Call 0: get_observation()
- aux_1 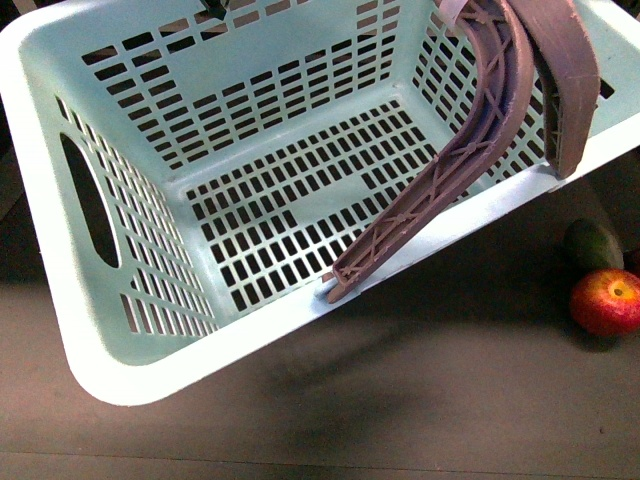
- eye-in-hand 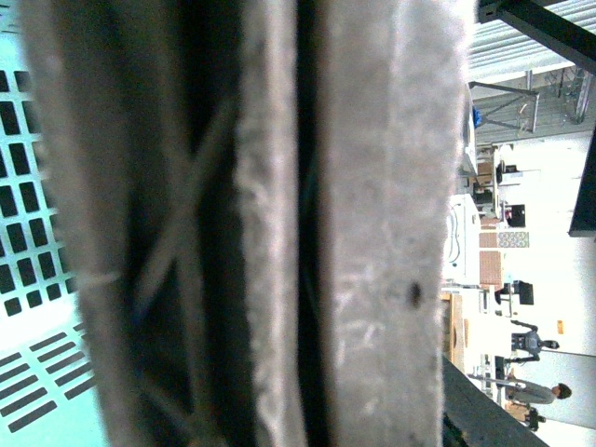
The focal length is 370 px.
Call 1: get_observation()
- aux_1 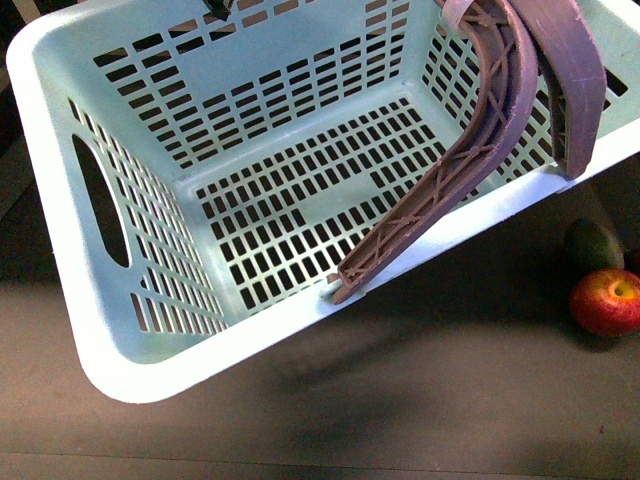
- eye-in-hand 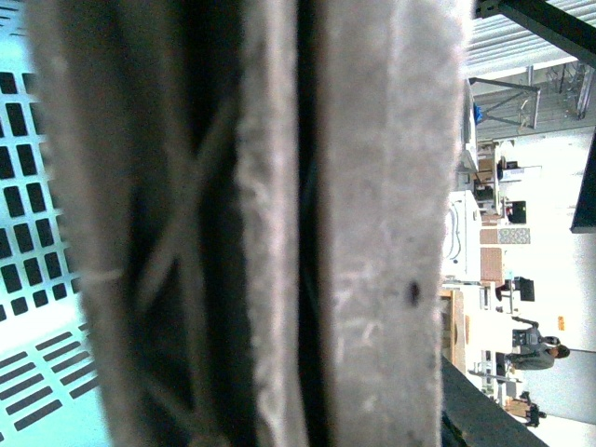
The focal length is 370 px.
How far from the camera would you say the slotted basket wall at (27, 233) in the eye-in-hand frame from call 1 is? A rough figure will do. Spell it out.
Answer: two hundred sixty-two millimetres
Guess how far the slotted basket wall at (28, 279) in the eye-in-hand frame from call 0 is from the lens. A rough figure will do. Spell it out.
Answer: two hundred sixty-six millimetres
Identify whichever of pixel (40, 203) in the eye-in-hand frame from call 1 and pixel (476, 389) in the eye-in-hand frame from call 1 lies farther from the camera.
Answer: pixel (40, 203) in the eye-in-hand frame from call 1
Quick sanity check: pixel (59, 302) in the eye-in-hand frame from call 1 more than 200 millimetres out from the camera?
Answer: yes
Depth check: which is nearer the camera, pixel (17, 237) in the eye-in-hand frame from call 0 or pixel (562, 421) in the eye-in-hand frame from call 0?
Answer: pixel (562, 421) in the eye-in-hand frame from call 0
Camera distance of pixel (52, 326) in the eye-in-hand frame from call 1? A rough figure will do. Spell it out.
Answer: two hundred eighty millimetres
